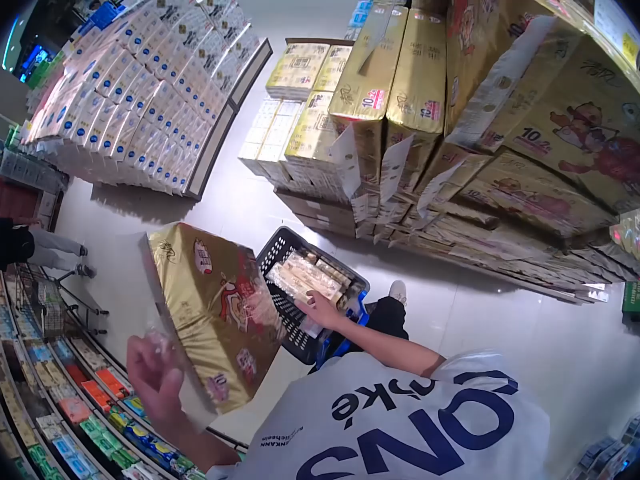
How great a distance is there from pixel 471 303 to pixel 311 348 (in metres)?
0.978

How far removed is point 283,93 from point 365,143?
1.341 ft

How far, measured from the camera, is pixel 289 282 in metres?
1.144

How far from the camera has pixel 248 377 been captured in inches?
11.83

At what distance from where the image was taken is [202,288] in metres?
0.305

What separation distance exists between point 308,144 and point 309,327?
802 mm

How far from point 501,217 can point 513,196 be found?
0.370 ft

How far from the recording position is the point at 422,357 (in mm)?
394

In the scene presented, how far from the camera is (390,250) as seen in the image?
1.427 meters

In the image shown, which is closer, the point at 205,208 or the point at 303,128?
the point at 303,128

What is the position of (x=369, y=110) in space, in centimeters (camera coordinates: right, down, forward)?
(7.5, -20.1, 34.0)

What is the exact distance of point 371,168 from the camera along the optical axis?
0.514 m

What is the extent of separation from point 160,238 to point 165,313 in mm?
98

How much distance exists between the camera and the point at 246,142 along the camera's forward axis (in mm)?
656

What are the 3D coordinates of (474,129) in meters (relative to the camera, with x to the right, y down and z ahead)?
(0.206, -0.149, 0.260)

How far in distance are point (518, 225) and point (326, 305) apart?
0.557m

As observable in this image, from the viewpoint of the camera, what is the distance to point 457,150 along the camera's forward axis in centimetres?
31.8

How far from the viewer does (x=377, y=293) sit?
1367 millimetres

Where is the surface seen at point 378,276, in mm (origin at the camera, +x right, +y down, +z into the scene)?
(343, 216, 1421)
